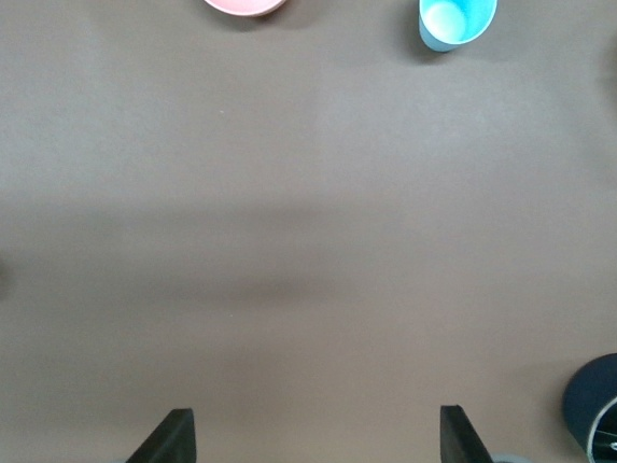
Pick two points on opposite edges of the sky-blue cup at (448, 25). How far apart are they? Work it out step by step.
Real span ≈ 7.2 cm
Edge pixels: (419, 25), (488, 25)
Apparent span = 488 - 419 = 69 px
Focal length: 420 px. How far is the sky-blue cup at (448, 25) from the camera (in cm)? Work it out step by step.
Depth = focal length * real span / apparent span = 420 * 7.2 / 69 = 43.8 cm
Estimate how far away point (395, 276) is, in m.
0.569
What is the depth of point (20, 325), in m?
0.614
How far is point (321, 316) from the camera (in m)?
0.588
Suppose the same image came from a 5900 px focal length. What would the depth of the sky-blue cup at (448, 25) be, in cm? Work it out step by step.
Depth = focal length * real span / apparent span = 5900 * 7.2 / 69 = 615.7 cm
